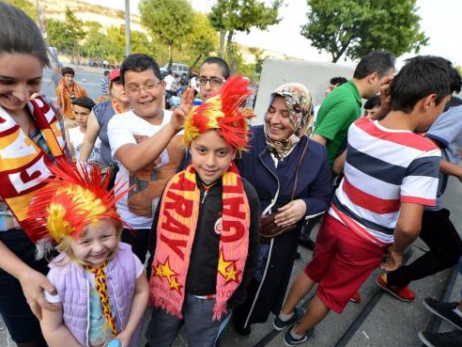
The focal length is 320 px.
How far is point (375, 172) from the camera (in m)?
1.296
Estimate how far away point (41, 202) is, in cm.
98.4
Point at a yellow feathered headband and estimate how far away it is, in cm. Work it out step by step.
Pixel: (72, 201)
Opposite edges: (30, 223), (123, 185)
Size in the image = sqrt((123 - 30)^2 + (223 - 185)^2) = 100 px
True size ≈ 31.1 cm
Depth = focal length * true size / size in the image = 320 * 31.1 / 100 = 99.5 cm
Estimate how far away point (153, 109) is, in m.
1.387
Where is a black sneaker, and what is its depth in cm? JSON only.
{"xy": [446, 342], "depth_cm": 169.9}
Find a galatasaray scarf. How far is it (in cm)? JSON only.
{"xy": [12, 148], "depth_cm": 93.2}
